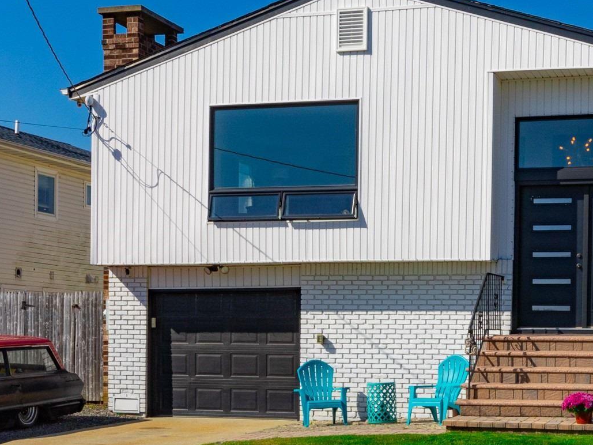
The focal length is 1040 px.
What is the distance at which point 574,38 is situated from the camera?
13.8m

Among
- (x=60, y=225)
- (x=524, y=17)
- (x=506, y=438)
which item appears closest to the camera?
(x=506, y=438)

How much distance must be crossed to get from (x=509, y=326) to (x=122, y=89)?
272 inches

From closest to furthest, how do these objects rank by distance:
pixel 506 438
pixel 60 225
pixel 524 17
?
pixel 506 438 < pixel 524 17 < pixel 60 225

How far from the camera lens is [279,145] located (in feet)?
50.2

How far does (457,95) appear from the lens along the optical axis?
47.2 feet

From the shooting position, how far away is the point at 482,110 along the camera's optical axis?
46.7ft

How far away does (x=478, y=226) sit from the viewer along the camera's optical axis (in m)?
14.1

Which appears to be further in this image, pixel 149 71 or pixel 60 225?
pixel 60 225

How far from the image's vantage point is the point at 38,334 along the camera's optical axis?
1788cm

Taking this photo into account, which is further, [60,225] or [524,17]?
[60,225]

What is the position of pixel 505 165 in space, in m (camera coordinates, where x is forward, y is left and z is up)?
(14.52, -2.94, 0.81)

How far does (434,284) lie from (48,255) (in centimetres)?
1191

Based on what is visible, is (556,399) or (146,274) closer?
(556,399)

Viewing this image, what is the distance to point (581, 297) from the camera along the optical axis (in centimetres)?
1411

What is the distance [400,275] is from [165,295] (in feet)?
12.5

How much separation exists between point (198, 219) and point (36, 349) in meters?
2.97

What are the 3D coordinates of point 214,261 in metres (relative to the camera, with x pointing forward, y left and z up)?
(15.46, 1.21, -0.57)

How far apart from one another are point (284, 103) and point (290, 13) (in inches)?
52.4

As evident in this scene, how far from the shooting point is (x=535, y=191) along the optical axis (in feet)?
47.4

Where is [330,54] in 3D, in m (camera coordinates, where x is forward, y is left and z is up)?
(15.08, -0.50, 2.44)

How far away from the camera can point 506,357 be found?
13.3 metres

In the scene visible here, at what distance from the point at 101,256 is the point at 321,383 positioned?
4.06 m
